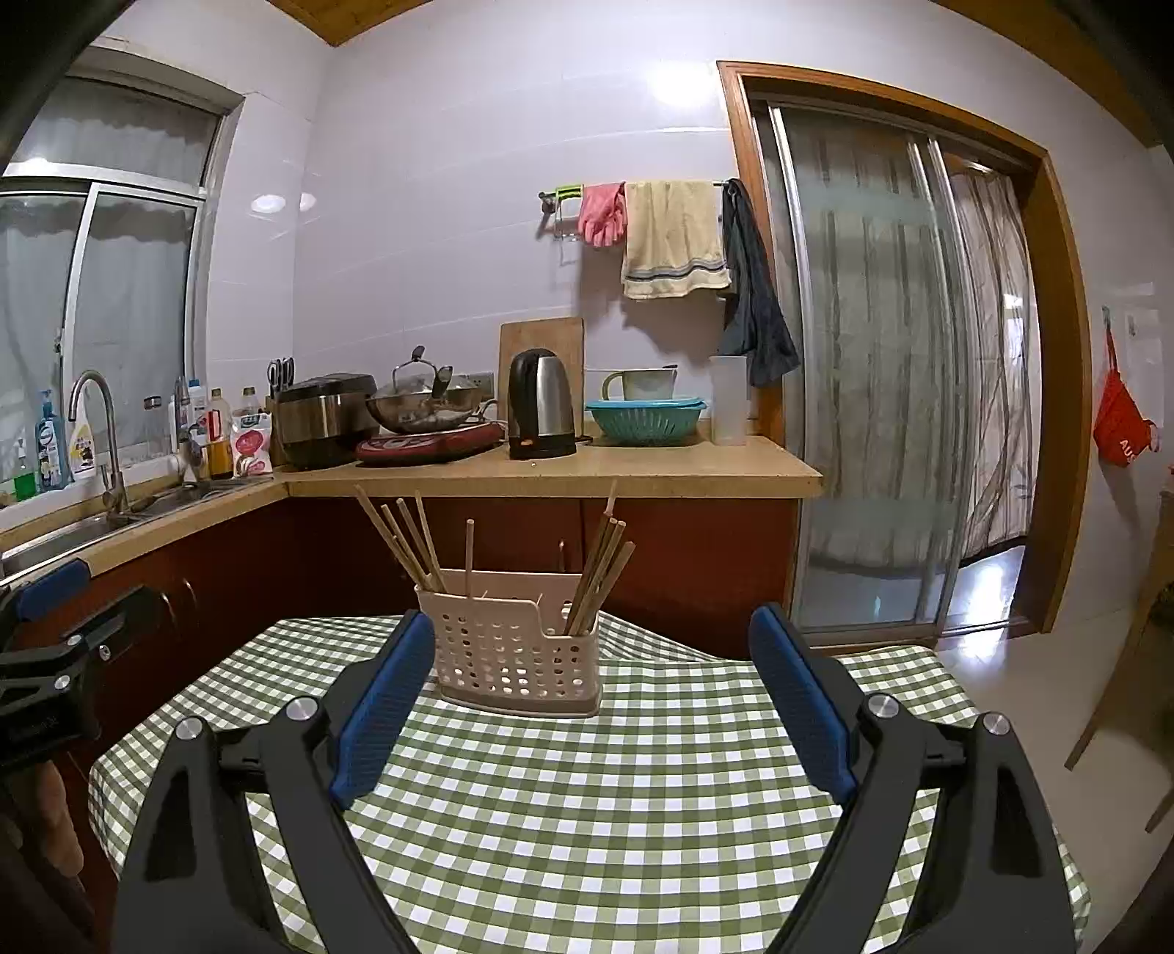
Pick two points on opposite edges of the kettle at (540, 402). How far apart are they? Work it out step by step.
Physical size ≈ 13.5 cm
Edge pixels: (509, 404), (572, 401)
Size in pixels = √((572 - 509)² + (404 - 401)²) = 63 px
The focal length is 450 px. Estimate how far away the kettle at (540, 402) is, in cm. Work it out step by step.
Depth = focal length · physical size / size in pixels = 450 · 13.5 / 63 = 96.4 cm
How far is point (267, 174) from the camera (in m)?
1.100
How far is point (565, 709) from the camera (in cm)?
44.4
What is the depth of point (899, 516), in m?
1.424
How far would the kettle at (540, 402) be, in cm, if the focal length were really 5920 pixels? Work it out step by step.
Depth = focal length · physical size / size in pixels = 5920 · 13.5 / 63 = 1268.6 cm
